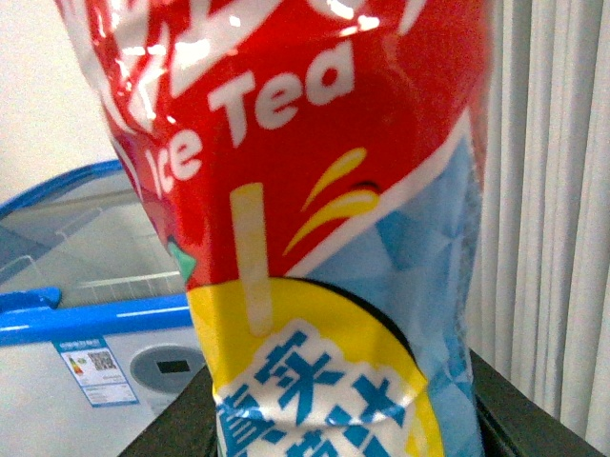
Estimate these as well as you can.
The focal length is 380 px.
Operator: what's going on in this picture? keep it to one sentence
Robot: a shiny, colourful ice tea package is held up close to the camera, with a white and blue appliance-like unit and a pale ridged surface behind it.
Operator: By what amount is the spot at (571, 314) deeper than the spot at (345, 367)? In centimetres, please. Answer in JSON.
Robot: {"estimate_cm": 36.6}
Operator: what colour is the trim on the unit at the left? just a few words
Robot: bright blue
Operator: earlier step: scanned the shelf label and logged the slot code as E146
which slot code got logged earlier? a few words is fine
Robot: slot code E146
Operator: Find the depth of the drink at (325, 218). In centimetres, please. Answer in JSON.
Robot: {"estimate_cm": 6.0}
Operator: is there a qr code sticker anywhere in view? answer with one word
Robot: yes
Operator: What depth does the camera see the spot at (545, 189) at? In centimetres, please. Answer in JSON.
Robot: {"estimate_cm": 43.4}
